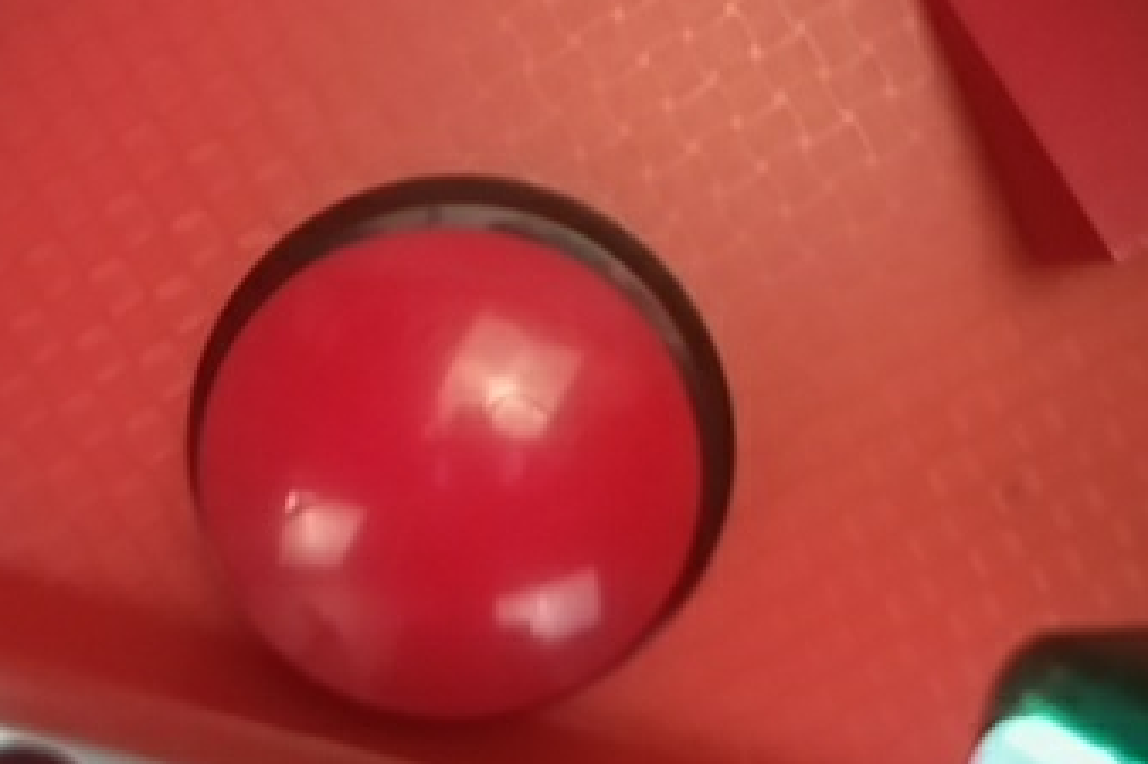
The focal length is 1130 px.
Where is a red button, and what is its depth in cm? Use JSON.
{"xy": [450, 460], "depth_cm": 14.6}
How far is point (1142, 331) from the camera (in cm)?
18.4
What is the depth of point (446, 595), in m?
0.148
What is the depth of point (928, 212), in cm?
18.1
